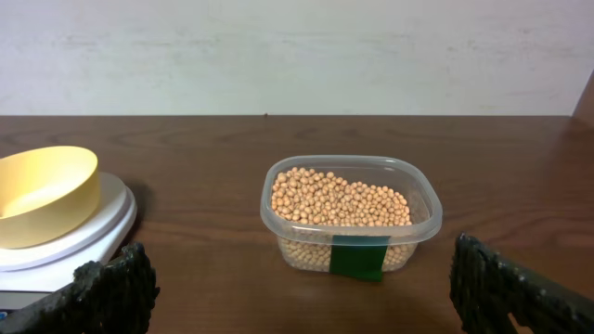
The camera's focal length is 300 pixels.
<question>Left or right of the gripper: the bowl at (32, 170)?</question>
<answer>Left.</answer>
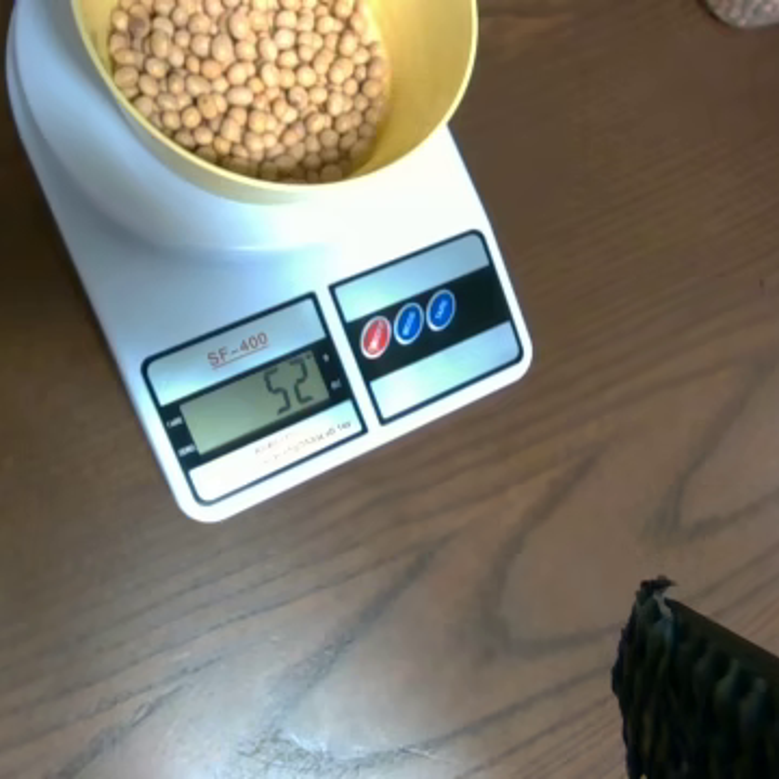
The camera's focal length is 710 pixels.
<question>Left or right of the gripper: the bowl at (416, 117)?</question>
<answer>Right.</answer>
